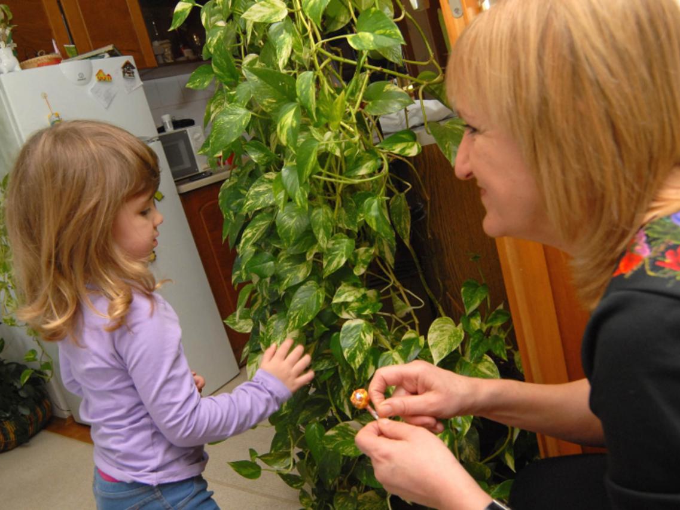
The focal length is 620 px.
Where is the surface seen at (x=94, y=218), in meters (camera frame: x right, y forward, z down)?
(-0.44, 1.10, -0.07)

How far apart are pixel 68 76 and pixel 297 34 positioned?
5.43 feet

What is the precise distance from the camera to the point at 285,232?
124 cm

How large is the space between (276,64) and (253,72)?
0.42 ft

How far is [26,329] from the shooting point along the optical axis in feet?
9.02

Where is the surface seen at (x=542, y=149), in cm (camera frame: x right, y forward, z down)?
(21, 66, -11)

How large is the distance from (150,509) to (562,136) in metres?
0.96

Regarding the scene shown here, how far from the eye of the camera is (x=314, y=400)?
1.48m

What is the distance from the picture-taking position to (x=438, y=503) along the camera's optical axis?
75 centimetres

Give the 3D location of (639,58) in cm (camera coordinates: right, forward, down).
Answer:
(30, 62, -19)

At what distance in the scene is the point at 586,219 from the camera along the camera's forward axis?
687 mm

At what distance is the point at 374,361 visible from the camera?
4.11 ft

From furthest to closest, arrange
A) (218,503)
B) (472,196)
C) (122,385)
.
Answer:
1. (218,503)
2. (472,196)
3. (122,385)

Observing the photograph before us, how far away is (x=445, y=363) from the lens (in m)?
1.36

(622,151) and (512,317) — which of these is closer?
(622,151)

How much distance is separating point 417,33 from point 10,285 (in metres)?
1.92

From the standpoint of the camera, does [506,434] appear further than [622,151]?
Yes

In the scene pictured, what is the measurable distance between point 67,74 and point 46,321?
1.66 meters

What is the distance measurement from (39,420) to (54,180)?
6.98 ft

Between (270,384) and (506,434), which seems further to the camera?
(506,434)

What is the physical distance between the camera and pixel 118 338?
1.06 meters

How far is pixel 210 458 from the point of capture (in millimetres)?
2284

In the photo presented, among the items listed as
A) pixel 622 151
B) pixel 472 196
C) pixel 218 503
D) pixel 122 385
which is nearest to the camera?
pixel 622 151
